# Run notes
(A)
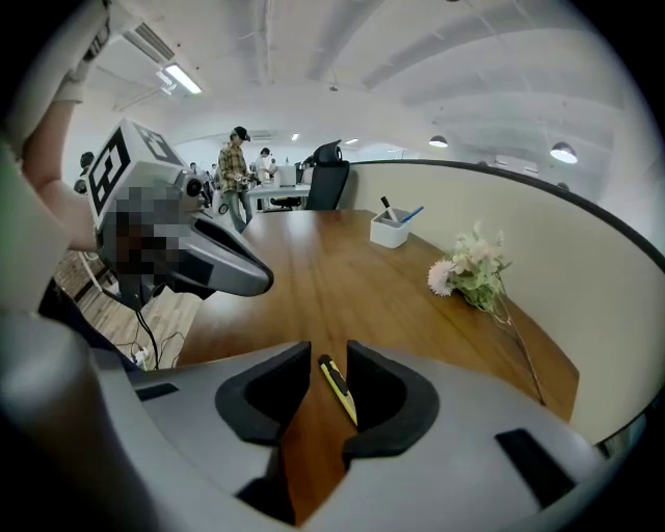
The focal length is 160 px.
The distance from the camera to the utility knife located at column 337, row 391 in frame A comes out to 12.2 centimeters.
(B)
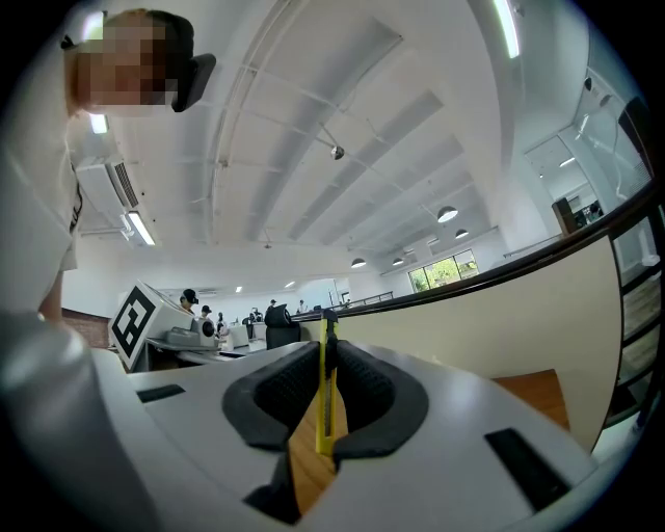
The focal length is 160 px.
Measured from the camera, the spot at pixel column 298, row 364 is 8.4 centimeters away.
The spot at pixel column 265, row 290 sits 490.7 centimeters from the camera.
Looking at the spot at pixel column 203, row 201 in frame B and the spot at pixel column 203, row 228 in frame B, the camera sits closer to the spot at pixel column 203, row 201 in frame B.
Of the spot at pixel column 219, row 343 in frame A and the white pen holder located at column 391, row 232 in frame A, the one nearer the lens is the spot at pixel column 219, row 343 in frame A.
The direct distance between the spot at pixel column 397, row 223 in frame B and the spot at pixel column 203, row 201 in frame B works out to 550.7 centimeters.
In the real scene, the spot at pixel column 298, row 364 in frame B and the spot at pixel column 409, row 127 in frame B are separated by 363.7 centimeters, point to point.
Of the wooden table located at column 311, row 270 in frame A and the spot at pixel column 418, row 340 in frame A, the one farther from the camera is the wooden table located at column 311, row 270 in frame A.
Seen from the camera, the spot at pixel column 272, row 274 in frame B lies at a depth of 462.1 centimeters.
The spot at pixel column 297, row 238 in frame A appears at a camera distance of 45.0 centimeters.
